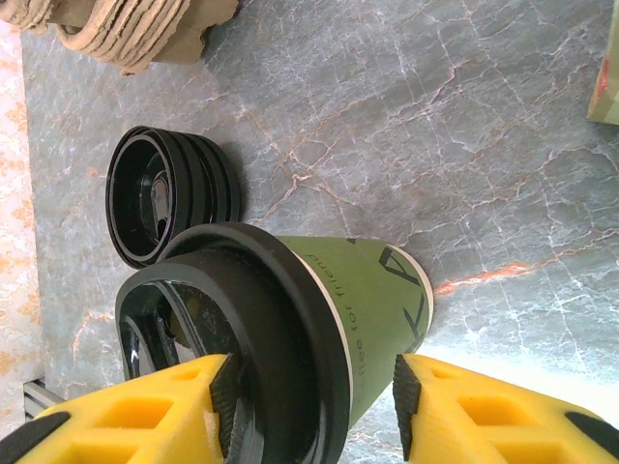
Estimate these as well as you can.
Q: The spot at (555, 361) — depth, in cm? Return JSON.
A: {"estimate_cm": 16}
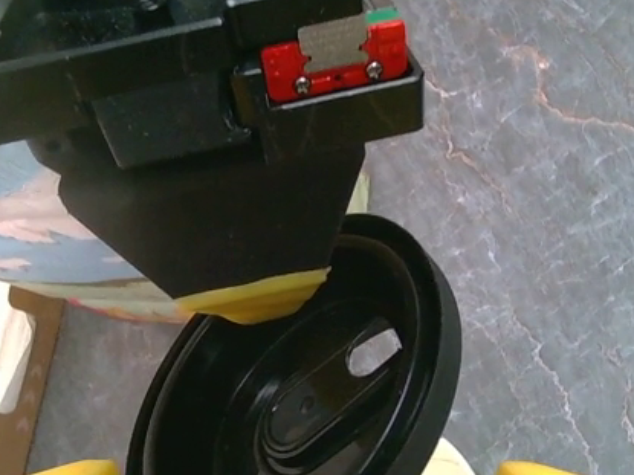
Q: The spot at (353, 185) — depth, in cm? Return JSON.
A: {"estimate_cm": 12}
